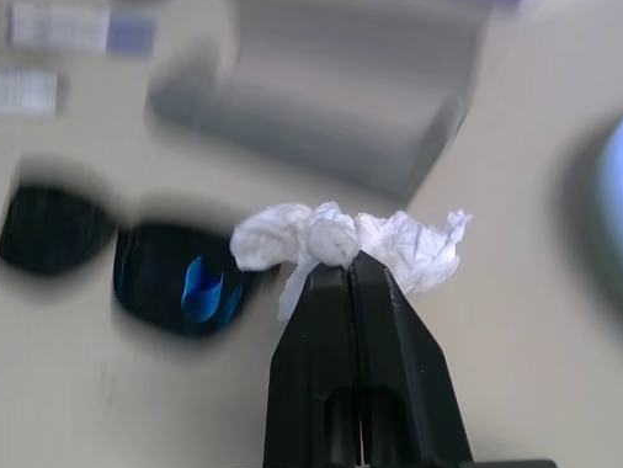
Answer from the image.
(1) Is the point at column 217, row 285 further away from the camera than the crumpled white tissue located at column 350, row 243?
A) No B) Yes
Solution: B
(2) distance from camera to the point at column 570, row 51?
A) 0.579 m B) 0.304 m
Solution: B
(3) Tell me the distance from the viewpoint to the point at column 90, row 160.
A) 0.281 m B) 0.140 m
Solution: A
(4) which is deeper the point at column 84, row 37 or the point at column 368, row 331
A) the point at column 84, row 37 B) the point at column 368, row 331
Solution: A
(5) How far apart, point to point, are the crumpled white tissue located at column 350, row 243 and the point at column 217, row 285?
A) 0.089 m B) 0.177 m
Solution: A
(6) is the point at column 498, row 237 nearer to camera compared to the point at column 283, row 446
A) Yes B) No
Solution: B
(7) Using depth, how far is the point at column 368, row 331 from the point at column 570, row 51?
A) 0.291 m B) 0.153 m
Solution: A
